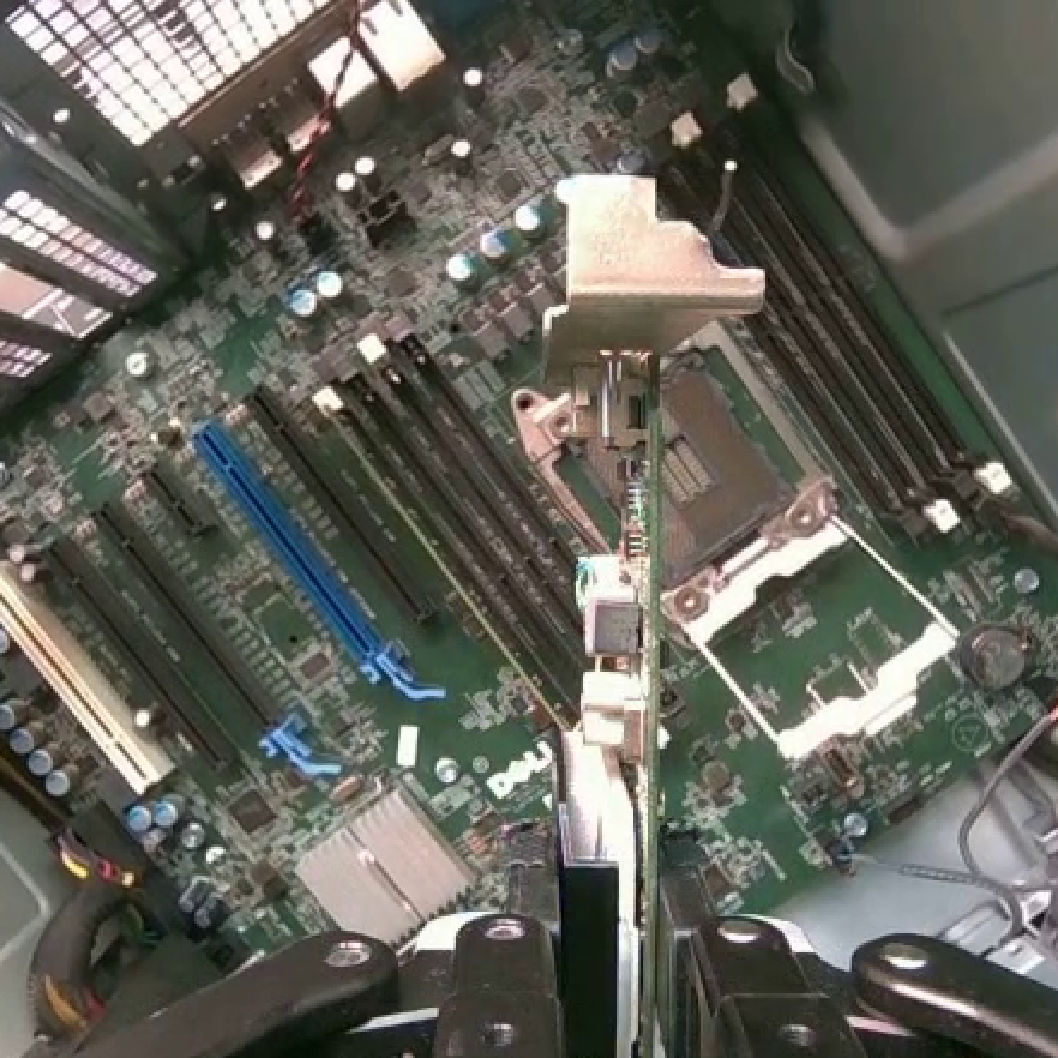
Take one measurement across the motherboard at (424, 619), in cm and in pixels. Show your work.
Actual size ≈ 30.4 cm
Endpoints: (133, 832), (886, 284)
Size in the image = √((886 - 133)² + (832 - 284)²) = 931 px
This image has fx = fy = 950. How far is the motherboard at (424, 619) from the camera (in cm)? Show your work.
Depth = focal length × actual size / size in the image = 950 × 30.4 / 931 = 31.0 cm
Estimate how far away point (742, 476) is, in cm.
30.8
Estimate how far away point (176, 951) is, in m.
0.29
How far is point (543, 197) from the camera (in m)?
0.30
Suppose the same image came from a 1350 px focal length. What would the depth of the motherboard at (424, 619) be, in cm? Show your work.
Depth = focal length × actual size / size in the image = 1350 × 30.4 / 931 = 44.1 cm
